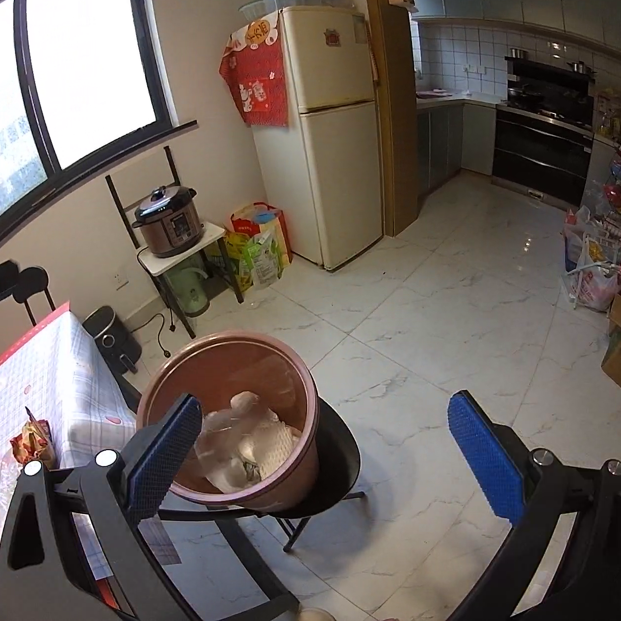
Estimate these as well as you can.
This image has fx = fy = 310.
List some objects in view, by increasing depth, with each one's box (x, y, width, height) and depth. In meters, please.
black chair: [271, 398, 95, 155], 0.540 m
electric pressure cooker: [132, 185, 71, 73], 1.096 m
black trash can: [83, 306, 59, 68], 1.260 m
white refrigerator: [253, 7, 130, 263], 1.289 m
red shopping bag: [231, 202, 62, 65], 1.646 m

